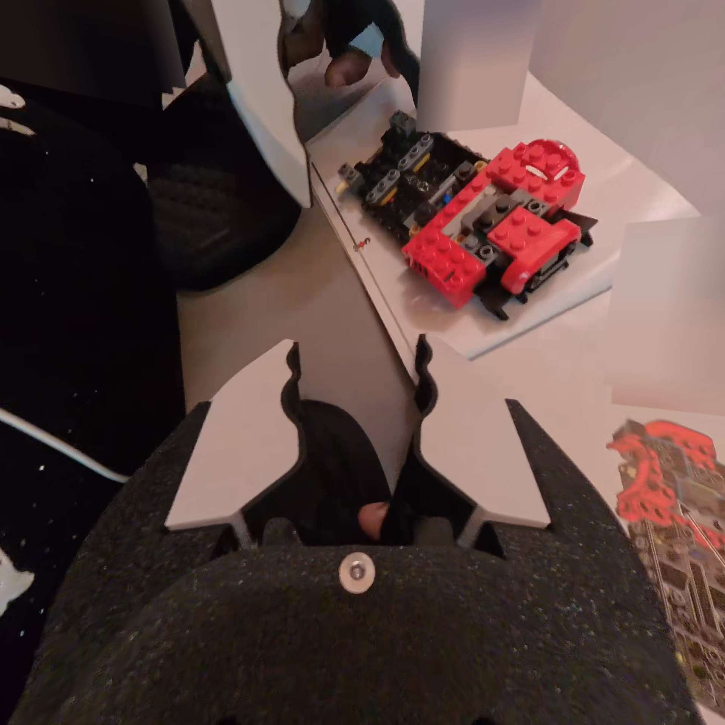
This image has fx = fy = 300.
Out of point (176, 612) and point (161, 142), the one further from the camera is point (161, 142).
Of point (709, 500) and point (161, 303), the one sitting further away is point (161, 303).
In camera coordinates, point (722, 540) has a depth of 102 mm.
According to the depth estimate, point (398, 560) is 51 mm from the camera.
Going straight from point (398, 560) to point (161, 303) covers 241 mm.
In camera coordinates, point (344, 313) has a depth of 177 mm.
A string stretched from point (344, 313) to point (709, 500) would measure 167 mm.
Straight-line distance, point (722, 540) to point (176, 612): 161 mm.
